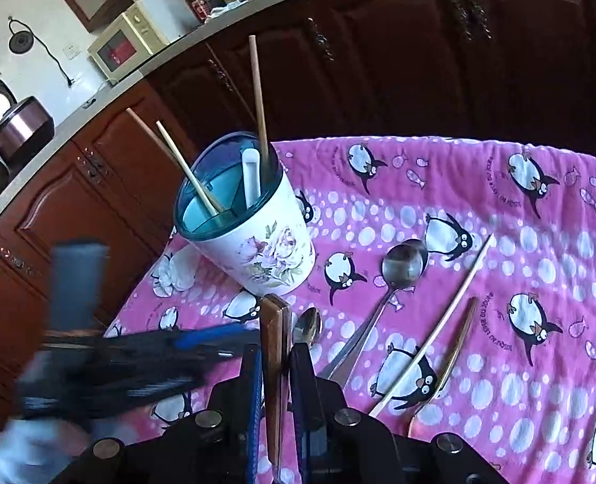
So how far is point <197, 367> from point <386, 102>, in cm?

Just about 93.0 centimetres.

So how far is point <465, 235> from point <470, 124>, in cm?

Just about 70.1 centimetres.

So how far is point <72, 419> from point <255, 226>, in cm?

Just about 20.3 centimetres.

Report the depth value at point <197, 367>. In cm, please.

Depth: 16.9 centimetres.

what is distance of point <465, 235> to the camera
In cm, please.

It's about 29.4 centimetres away.

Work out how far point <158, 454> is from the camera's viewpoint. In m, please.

Roughly 0.059 metres from the viewpoint.

